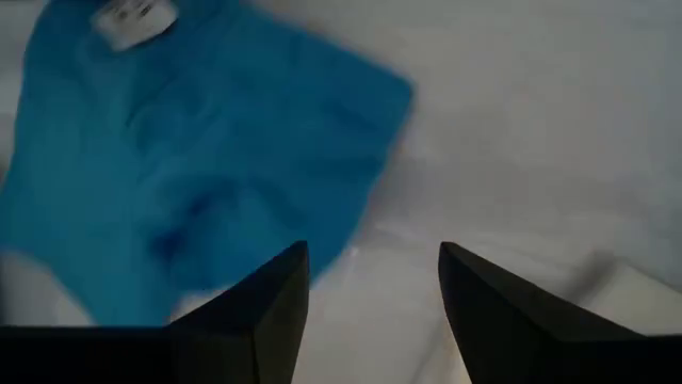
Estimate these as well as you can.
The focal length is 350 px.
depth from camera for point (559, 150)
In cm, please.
16.3 centimetres.
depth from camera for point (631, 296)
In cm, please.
15.5 centimetres.
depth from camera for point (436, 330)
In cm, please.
19.5 centimetres.
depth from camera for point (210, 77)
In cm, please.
20.0 centimetres.
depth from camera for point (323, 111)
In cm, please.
19.5 centimetres.
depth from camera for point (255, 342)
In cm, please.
5.7 centimetres.
